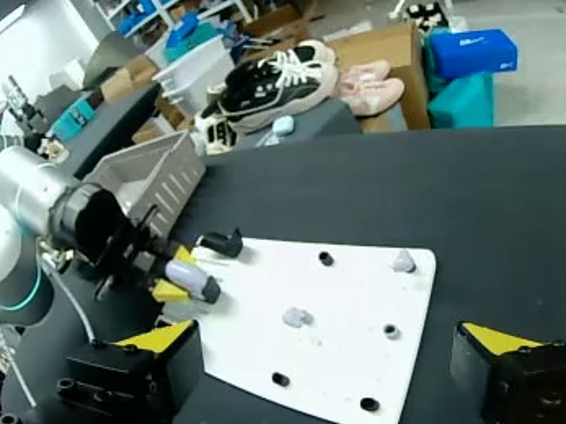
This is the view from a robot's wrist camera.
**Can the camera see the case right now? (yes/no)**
Yes

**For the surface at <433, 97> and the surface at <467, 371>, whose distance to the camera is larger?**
The surface at <433, 97>

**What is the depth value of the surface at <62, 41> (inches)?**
149 inches

